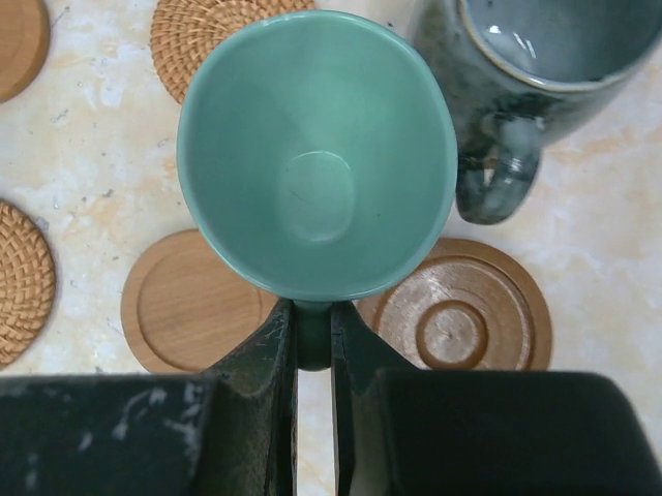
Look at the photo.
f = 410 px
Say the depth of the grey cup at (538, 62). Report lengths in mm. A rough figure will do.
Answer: 213 mm
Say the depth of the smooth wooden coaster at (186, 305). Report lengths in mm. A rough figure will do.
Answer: 225 mm
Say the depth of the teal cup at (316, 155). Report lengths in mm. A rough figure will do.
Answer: 175 mm
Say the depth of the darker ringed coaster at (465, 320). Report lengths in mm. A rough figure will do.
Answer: 223 mm
